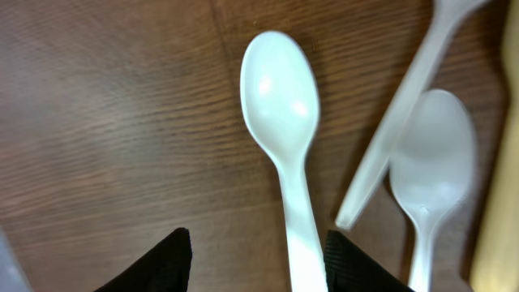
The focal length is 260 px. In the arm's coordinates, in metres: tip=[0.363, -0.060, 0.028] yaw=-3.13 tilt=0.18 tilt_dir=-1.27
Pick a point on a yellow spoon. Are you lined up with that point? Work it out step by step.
Yellow spoon: at (495, 274)
Going straight down, the gripper lands at: (261, 192)
Gap right in the image ≈ 0.122 m
Gap up in the image ≈ -0.040 m
Image right, in the arm's axes = (cos(yaw), sin(yaw)) = (cos(-3.13), sin(-3.13)) = (-1.000, -0.012)
Image up, in the arm's axes = (-sin(yaw), cos(yaw)) = (0.012, -1.000)
Move = gap right · image right + gap up · image up = 0.122 · (-1.000, -0.012) + (-0.040) · (0.012, -1.000) = (-0.122, 0.039) m
New position = tip + move = (0.363, -0.060) + (-0.122, 0.039) = (0.241, -0.021) m
Distance to move = √((-0.122)² + 0.039²) = 0.128 m
Lined up (within 0.02 m)? 0.128 ≥ 0.02, so no
